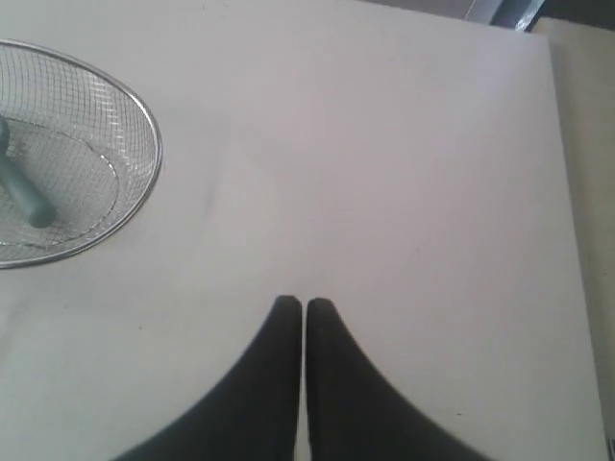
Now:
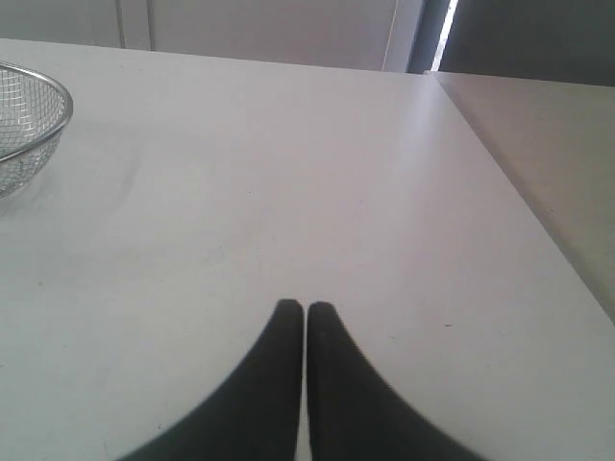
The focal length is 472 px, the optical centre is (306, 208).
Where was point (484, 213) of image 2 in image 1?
[535, 283]
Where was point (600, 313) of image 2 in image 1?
[602, 420]
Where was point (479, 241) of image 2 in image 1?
[520, 320]
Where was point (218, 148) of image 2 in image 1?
[292, 163]
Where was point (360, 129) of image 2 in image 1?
[438, 141]
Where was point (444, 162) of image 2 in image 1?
[514, 203]
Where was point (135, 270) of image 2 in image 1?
[215, 321]
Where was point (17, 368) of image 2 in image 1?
[132, 415]
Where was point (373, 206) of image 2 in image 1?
[429, 261]
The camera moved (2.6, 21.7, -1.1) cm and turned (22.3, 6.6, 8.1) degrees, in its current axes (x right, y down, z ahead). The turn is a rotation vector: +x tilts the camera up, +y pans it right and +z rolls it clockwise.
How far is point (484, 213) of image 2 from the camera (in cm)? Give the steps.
Same point in image 1: (535, 283)
Lens distortion: small
Corrected for the turn = (535, 283) rotated by (-22.3, -6.6, -8.1) degrees = (519, 450)
Disparity in y = 450 − 213 = 237 px
Pixels from centre = 450 − 208 = 242 px
Depth = (focal length × move down − pixels from centre × move ahead) / disparity = (472 × 21.7 − 242 × (-1.1)) / 237 = (10242.4 − (-266.2)) / 237 = 10508.6 / 237 = 44.3 cm
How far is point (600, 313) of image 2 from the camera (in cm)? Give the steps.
Same point in image 1: (602, 420)
Lens distortion: small
Corrected for the turn = (602, 420) rotated by (-22.3, -6.6, -8.1) degrees = (645, 615)
Disparity in y = 615 − 313 = 302 px
Pixels from centre = 615 − 208 = 407 px
Depth = (focal length × move down − pixels from centre × move ahead) / disparity = (472 × 21.7 − 407 × (-1.1)) / 302 = (10242.4 − (-447.7)) / 302 = 10690.1 / 302 = 35.4 cm
